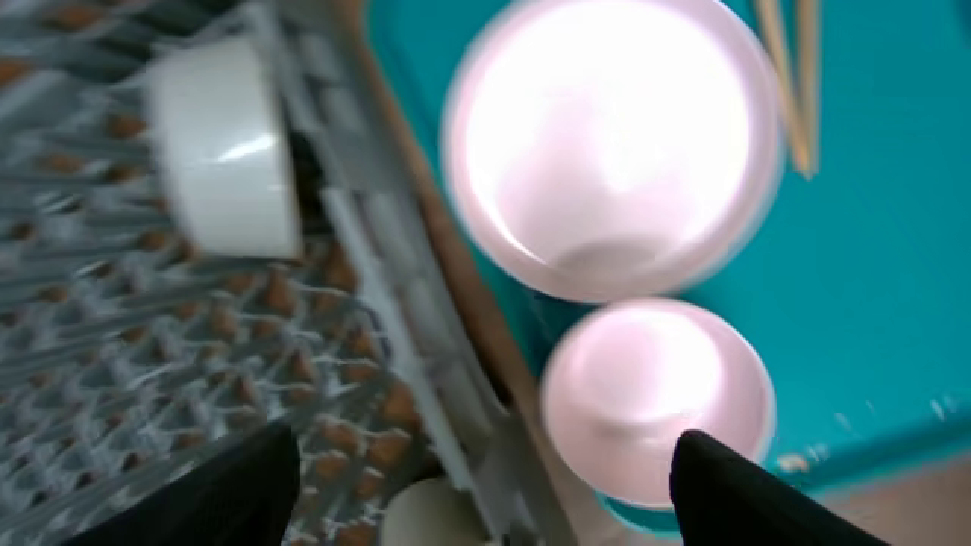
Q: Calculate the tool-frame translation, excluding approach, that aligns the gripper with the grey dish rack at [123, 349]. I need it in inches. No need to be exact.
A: It's 11 inches to the left and 6 inches down in the gripper's frame.
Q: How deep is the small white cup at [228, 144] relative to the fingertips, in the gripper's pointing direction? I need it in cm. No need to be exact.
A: Estimated 14 centimetres.
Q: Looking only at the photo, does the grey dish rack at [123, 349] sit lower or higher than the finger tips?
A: The grey dish rack at [123, 349] is higher in the photo.
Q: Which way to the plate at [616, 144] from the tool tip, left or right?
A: Confirmed: right.
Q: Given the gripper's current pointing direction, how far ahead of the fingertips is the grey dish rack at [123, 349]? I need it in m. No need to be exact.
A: Still 0.23 metres.
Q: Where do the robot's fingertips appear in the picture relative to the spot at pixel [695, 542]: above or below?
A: In the picture, the robot's fingertips are above the spot at pixel [695, 542].
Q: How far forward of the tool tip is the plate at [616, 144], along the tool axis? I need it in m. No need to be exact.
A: 0.23 metres forward.
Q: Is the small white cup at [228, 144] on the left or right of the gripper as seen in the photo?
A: Left for the small white cup at [228, 144].
